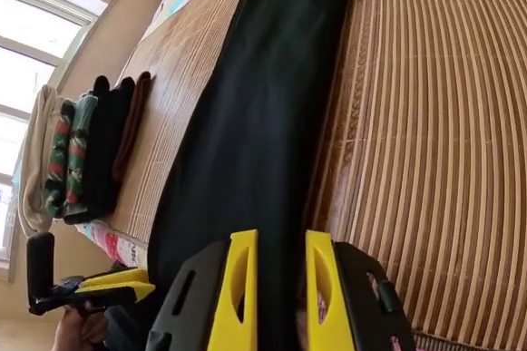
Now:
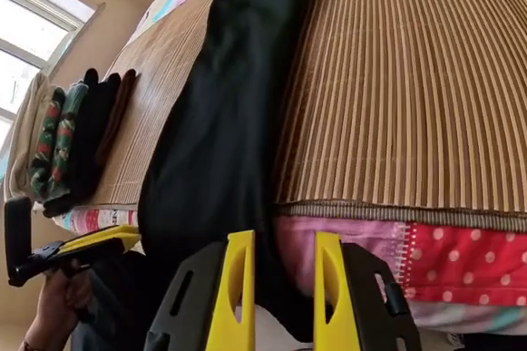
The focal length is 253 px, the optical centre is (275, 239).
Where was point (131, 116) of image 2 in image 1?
[147, 126]
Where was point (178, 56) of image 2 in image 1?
[193, 62]
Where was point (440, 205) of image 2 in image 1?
[496, 345]
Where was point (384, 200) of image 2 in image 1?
[436, 329]
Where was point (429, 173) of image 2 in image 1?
[494, 304]
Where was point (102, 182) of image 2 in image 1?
[120, 201]
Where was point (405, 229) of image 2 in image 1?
out of view
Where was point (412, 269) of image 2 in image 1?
out of view
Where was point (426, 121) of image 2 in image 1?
[503, 225]
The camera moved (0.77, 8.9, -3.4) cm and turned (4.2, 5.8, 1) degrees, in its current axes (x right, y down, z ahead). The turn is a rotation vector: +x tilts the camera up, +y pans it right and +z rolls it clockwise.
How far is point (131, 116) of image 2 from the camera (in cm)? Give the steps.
In image 1: (147, 126)
Lens distortion: too large to triangulate
Depth by eye: about 48.5 cm
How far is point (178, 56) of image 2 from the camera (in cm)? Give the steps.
In image 1: (193, 62)
Lens distortion: too large to triangulate
Depth by eye: about 43.7 cm
